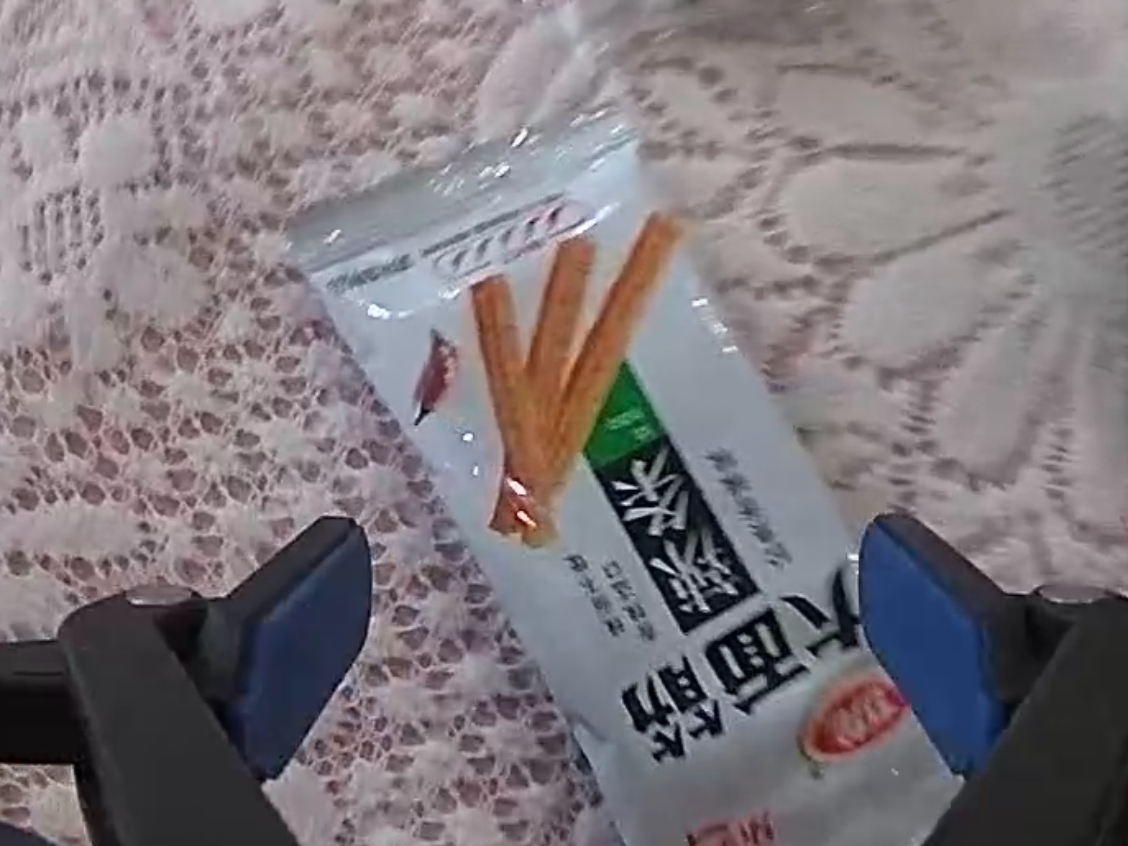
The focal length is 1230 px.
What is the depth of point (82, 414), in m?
0.182
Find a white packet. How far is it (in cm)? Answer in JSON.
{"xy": [669, 557], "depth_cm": 18.0}
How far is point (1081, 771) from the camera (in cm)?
7.2
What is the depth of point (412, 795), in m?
0.167
